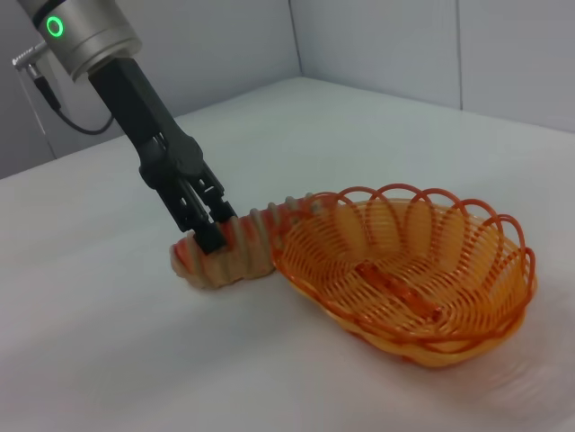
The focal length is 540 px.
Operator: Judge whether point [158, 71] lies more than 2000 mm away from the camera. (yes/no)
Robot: No.
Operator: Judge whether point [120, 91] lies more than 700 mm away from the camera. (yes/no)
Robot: No.
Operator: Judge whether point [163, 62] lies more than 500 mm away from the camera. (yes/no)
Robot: Yes.
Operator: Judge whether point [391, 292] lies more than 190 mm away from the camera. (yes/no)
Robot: Yes.
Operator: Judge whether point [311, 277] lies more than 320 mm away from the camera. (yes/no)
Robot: Yes.
